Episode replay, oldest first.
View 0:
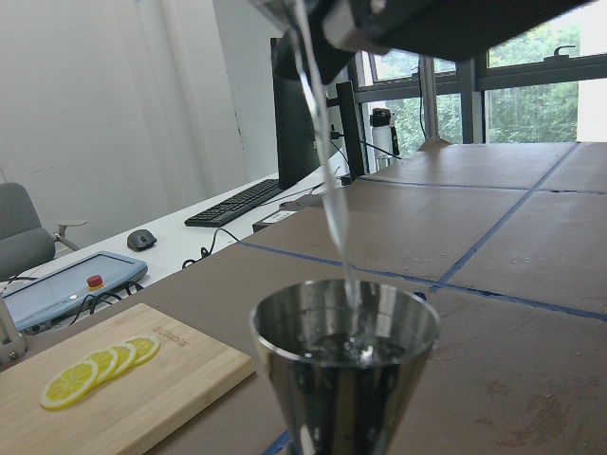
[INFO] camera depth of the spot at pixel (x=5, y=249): 198 cm
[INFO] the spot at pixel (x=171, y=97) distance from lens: 256 cm
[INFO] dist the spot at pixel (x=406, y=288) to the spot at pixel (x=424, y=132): 89 cm
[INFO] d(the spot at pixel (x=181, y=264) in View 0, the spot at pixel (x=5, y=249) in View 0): 141 cm
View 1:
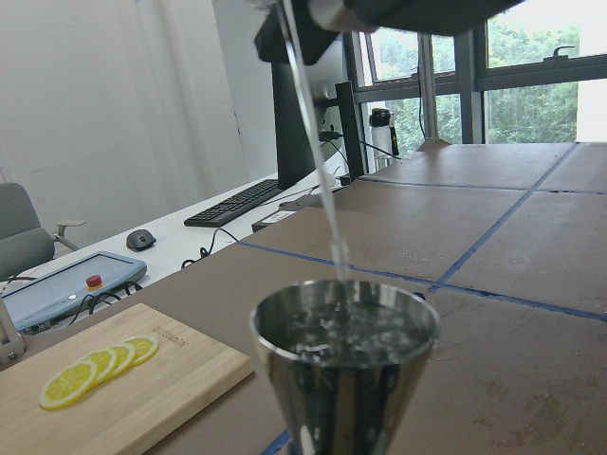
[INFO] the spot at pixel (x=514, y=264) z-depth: 57 cm
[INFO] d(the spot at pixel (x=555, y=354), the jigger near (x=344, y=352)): 32 cm
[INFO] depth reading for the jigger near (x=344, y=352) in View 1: 18 cm
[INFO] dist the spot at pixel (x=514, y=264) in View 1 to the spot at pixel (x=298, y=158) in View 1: 58 cm
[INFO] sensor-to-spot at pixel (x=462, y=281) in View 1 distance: 56 cm
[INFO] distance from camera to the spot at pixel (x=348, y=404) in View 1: 16 cm
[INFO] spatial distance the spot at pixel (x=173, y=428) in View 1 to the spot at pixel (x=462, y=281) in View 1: 37 cm
